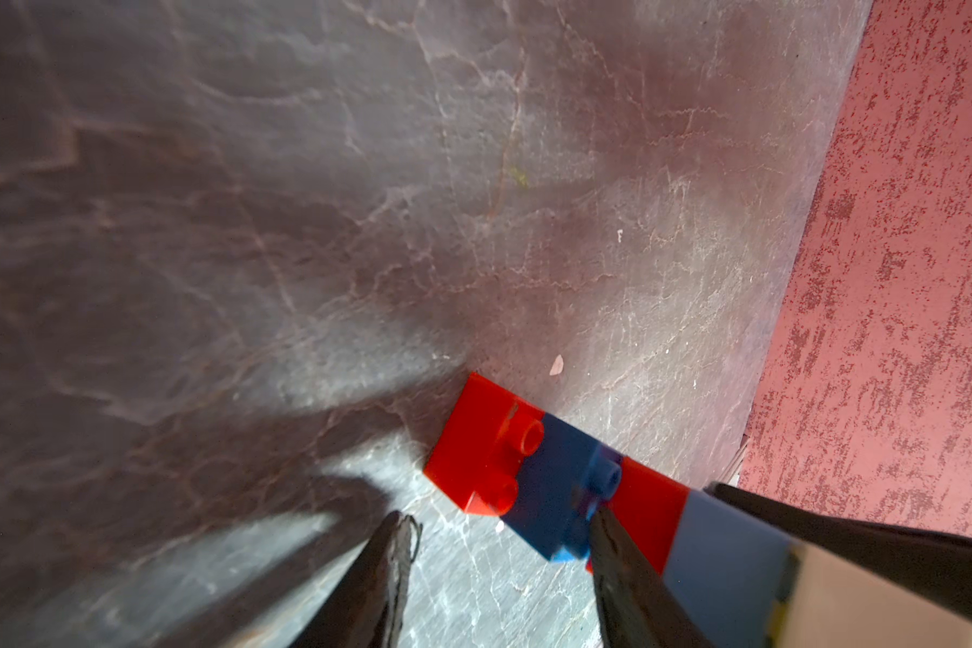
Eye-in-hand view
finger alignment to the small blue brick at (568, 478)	Right: 19 millimeters, up: 9 millimeters.
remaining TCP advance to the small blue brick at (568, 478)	7 millimeters.
